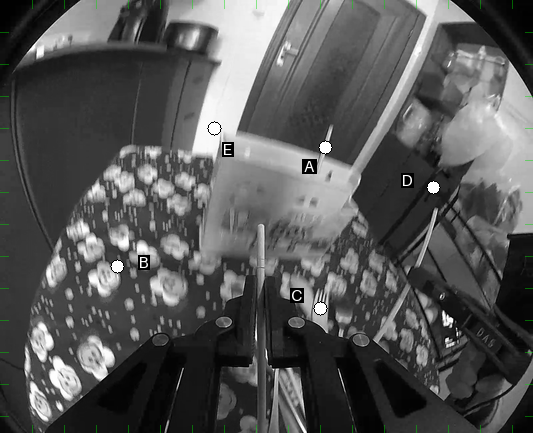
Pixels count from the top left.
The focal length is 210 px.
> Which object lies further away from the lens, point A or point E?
point E
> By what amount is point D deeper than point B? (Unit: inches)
around 7.8 in
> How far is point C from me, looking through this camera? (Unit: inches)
around 9.2 in
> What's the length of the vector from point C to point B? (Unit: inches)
around 9.6 in
